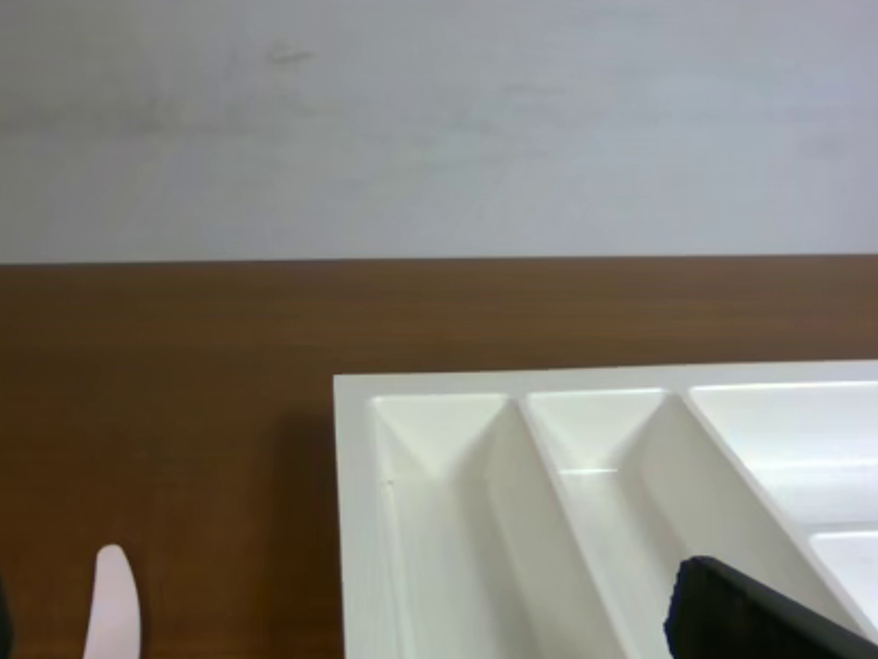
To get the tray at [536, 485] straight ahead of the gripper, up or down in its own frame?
down
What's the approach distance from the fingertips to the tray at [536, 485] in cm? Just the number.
18.5
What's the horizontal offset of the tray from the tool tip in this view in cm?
8.6 to the right
